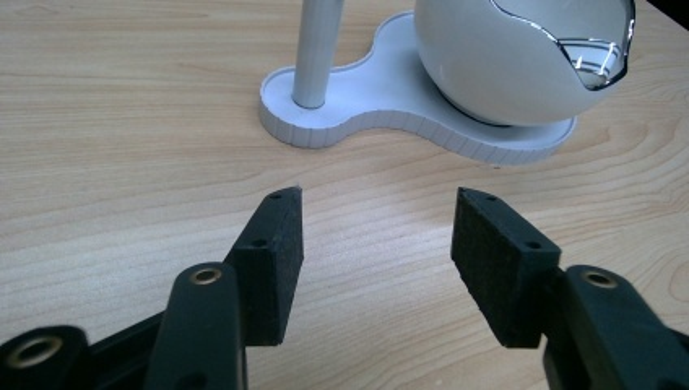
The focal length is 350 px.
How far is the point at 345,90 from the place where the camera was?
0.929 feet

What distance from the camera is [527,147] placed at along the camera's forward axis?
29.6 cm

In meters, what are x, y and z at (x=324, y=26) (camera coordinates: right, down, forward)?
(-0.013, -0.106, 0.221)

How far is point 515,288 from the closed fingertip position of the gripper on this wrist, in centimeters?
4.8

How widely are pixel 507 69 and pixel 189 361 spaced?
0.816 feet

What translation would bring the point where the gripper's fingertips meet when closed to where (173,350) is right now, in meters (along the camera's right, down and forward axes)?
(-0.035, 0.016, -0.061)

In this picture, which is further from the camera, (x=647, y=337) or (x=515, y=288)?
(x=515, y=288)

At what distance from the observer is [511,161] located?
0.985 feet

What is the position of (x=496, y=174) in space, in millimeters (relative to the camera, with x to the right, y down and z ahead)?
(128, -17, 298)

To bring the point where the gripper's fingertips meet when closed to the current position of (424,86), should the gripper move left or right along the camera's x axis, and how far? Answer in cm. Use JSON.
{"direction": "right", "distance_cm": 6.0}

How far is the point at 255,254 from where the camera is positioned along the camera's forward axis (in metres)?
0.076

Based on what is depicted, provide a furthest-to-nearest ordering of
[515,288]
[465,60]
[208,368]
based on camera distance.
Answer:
[465,60], [515,288], [208,368]

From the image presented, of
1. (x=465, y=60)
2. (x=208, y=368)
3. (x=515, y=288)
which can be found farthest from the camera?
(x=465, y=60)

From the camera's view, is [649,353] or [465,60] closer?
[649,353]

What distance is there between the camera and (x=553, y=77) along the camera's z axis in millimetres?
228

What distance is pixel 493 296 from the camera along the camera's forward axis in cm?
8.7

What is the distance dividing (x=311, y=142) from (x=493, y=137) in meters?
0.152

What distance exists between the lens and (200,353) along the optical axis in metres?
0.052

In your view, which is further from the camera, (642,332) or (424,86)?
(424,86)

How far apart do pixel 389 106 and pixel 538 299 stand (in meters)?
0.227

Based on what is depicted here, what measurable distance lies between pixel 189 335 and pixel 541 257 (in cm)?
7.0

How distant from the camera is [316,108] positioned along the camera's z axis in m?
0.265

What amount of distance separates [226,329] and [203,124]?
23.0 centimetres

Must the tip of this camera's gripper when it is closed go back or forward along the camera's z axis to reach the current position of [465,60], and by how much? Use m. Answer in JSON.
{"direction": "forward", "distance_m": 0.131}

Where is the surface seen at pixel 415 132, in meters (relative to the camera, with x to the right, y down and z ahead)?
(0.060, -0.053, 0.300)

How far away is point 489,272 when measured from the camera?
8.8cm

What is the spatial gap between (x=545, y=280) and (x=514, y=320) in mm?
12
